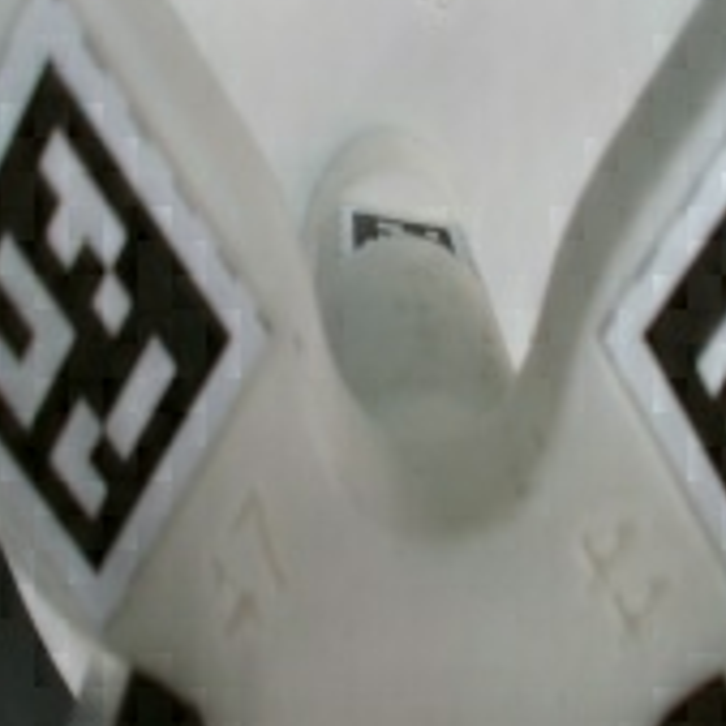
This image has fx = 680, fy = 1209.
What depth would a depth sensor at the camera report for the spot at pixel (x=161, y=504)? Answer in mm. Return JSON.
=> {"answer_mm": 66}
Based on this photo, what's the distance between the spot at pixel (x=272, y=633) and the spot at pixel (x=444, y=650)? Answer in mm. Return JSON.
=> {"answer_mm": 18}
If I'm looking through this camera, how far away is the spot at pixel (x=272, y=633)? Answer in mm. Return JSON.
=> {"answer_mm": 70}
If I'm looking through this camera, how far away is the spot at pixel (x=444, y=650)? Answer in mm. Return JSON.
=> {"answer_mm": 71}
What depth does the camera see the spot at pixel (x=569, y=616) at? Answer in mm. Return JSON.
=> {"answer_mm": 69}
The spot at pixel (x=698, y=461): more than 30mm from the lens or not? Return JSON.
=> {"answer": true}
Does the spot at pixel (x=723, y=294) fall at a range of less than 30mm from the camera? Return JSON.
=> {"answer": false}
